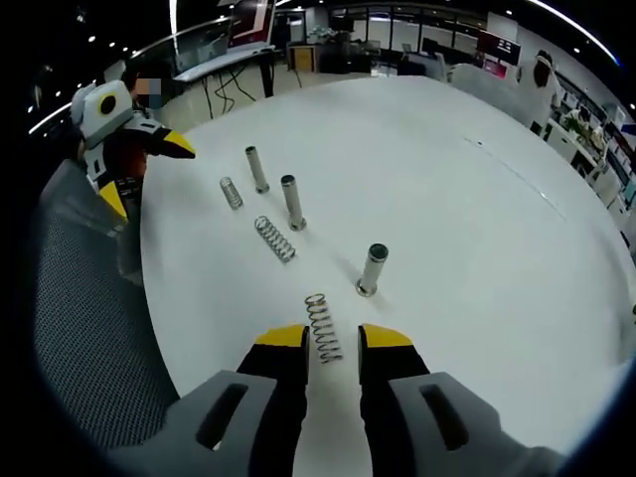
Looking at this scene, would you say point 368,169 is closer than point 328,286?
No

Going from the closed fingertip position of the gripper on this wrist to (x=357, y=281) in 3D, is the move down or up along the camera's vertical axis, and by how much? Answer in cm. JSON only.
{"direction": "up", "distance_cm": 2.5}

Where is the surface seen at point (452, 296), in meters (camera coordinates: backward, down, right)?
(-0.151, 0.051, 0.108)

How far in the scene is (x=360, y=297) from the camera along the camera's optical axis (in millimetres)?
158

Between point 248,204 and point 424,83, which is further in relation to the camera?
point 424,83

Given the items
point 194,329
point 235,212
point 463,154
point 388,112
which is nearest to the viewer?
point 194,329

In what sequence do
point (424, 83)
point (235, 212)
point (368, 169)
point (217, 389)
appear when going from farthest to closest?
point (424, 83)
point (368, 169)
point (235, 212)
point (217, 389)

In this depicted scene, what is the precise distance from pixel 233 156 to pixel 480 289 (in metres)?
0.37

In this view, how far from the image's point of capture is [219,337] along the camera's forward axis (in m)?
0.14

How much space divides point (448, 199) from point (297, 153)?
21.2 centimetres

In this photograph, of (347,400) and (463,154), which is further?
(463,154)

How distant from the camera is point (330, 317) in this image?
0.15 meters

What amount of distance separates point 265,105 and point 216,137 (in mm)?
170

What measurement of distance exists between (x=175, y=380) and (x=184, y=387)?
12mm

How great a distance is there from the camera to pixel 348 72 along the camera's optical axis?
3.61 m

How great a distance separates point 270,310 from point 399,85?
0.76 meters

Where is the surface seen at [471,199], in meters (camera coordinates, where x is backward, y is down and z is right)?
(-0.221, -0.048, 0.188)

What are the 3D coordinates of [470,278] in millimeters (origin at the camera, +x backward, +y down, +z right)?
(-159, 39, 134)

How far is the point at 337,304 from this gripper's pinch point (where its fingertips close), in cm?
3.2

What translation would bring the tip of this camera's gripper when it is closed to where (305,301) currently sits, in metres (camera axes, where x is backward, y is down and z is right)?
(-0.033, -0.011, -0.019)

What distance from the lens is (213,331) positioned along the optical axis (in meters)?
0.14

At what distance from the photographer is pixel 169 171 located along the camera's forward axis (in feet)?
0.97

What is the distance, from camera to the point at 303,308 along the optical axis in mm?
155

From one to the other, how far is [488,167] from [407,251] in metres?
0.26

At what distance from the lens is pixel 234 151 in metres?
0.30

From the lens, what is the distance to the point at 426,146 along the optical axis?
11.61 inches

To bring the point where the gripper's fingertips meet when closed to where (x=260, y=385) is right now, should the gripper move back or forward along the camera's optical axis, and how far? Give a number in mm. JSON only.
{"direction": "back", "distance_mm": 69}
